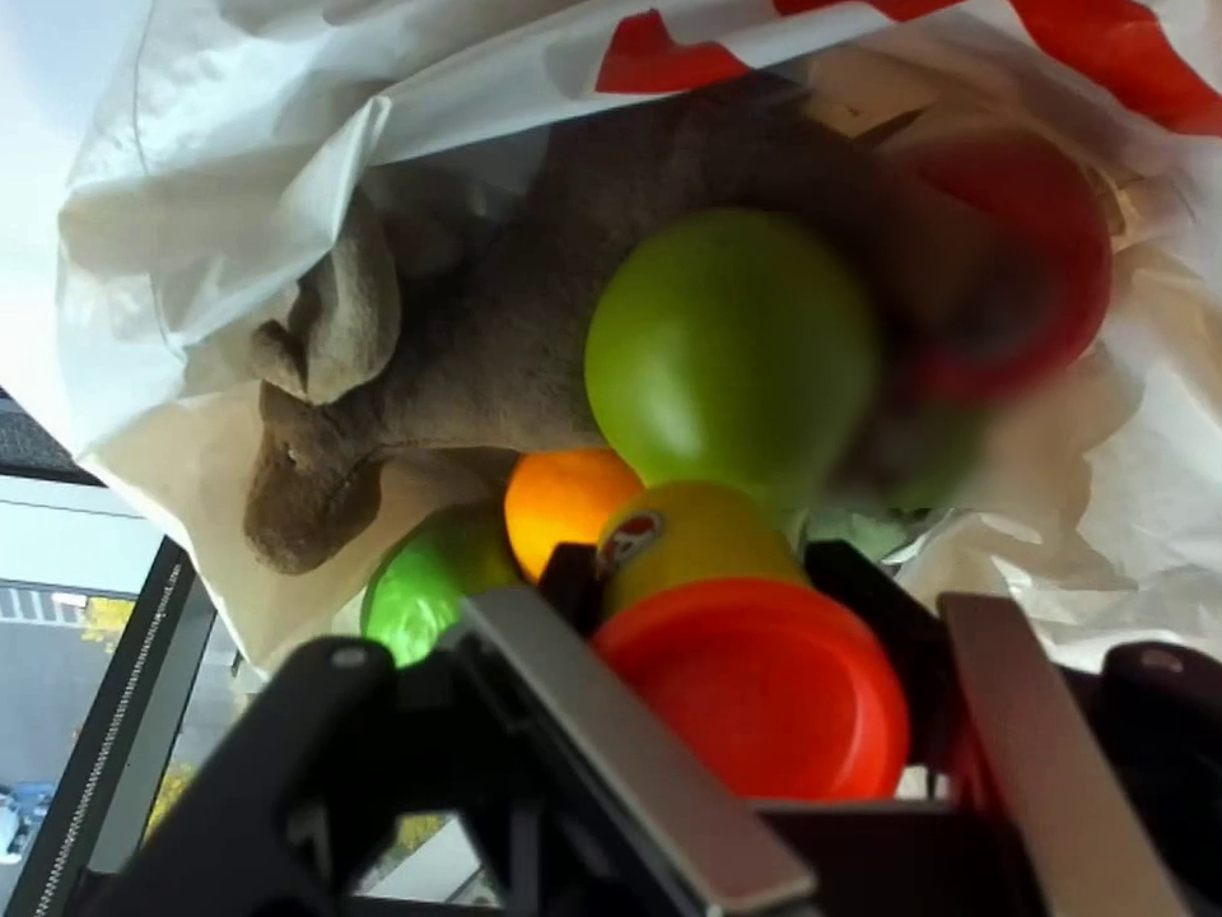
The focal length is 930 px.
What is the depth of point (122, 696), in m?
1.132
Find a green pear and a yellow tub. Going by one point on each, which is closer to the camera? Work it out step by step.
Green pear: pixel (731, 345), depth: about 19.0 cm
Yellow tub: pixel (736, 661), depth: about 12.3 cm
Compare the depths: 12.3 < 19.0
Answer: yellow tub
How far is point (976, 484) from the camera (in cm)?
26.9
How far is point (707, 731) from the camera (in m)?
0.124
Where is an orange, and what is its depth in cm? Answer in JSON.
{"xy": [570, 502], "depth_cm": 26.8}
